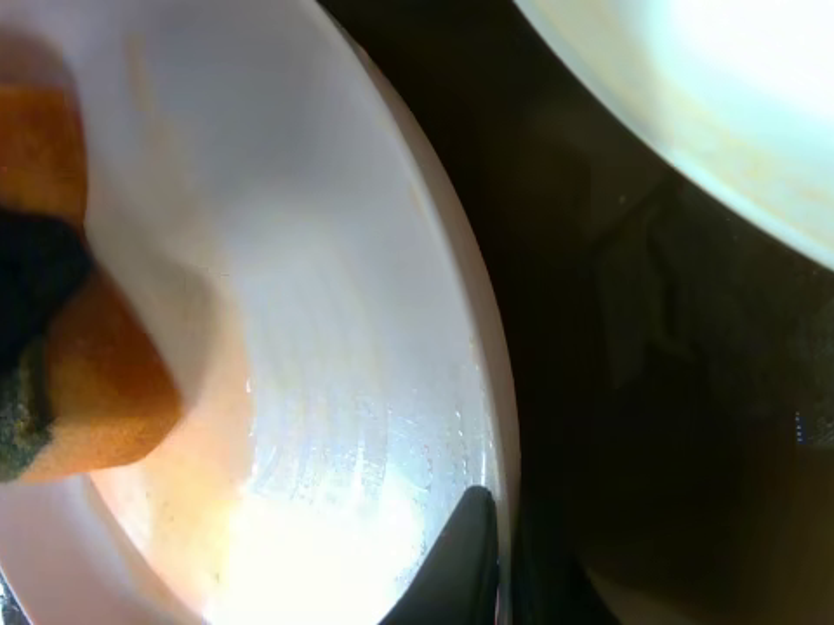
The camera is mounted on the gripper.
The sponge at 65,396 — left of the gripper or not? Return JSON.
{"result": true}

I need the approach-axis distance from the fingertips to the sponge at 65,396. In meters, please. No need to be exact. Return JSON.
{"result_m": 0.03}

